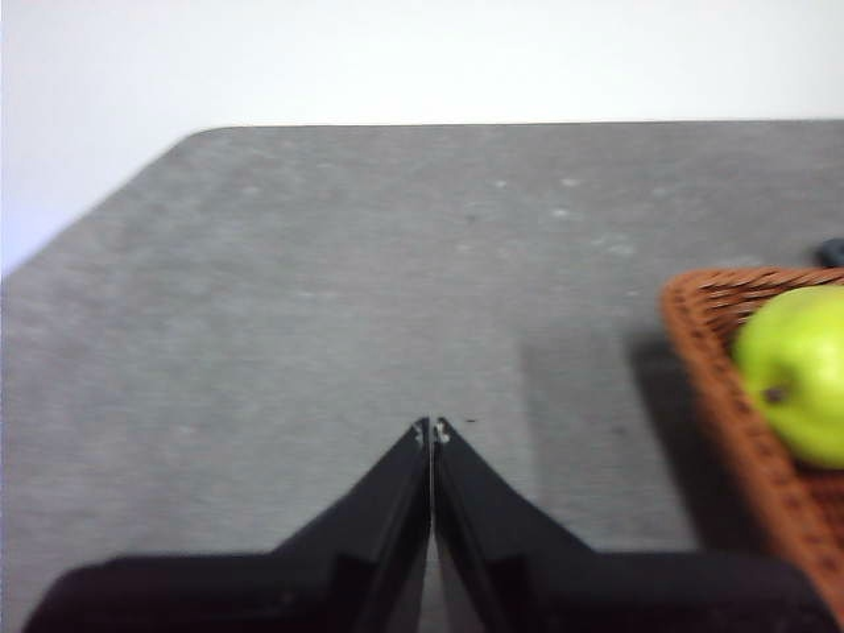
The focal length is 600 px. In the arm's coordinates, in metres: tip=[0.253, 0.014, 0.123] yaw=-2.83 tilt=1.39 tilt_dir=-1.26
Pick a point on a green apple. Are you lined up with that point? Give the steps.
Green apple: pixel (798, 369)
Going straight down, the gripper lands: below the image
Offset right in the image ≈ 0.138 m
Offset up in the image ≈ 0.084 m
Image right, in the arm's axes = (cos(yaw), sin(yaw)) = (cos(-2.83), sin(-2.83)) = (-0.952, -0.307)
Image up, in the arm's axes = (-sin(yaw), cos(yaw)) = (0.307, -0.952)
Move = offset right * image right + offset up * image up = 0.138 * (-0.952, -0.307) + 0.084 * (0.307, -0.952) = (-0.106, -0.122) m
New position = tip + move = (0.253, 0.014) + (-0.106, -0.122) = (0.147, -0.108) m
Distance to move = sqrt((-0.106)^2 + (-0.122)^2) = 0.162 m
Lined up (within 0.02 m)? 0.162 >= 0.02, so no
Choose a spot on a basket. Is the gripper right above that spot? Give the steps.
Basket: pixel (712, 383)
Going straight down, the gripper lands: below the image
Offset right in the image ≈ 0.106 m
Offset up in the image ≈ 0.081 m
Image right, in the arm's axes = (cos(yaw), sin(yaw)) = (cos(-2.83), sin(-2.83)) = (-0.952, -0.307)
Image up, in the arm's axes = (-sin(yaw), cos(yaw)) = (0.307, -0.952)
Move = offset right * image right + offset up * image up = 0.106 * (-0.952, -0.307) + 0.081 * (0.307, -0.952) = (-0.076, -0.110) m
New position = tip + move = (0.253, 0.014) + (-0.076, -0.110) = (0.177, -0.096) m
Distance to move = sqrt((-0.076)^2 + (-0.110)^2) = 0.134 m
Lined up (within 0.02 m)? 0.134 >= 0.02, so no
